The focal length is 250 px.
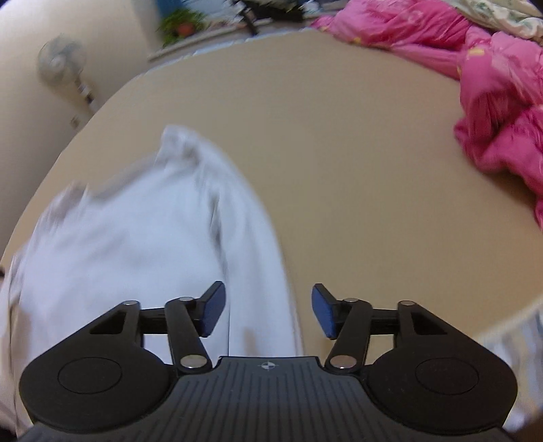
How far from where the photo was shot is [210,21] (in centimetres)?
182.3

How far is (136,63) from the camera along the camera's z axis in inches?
69.50
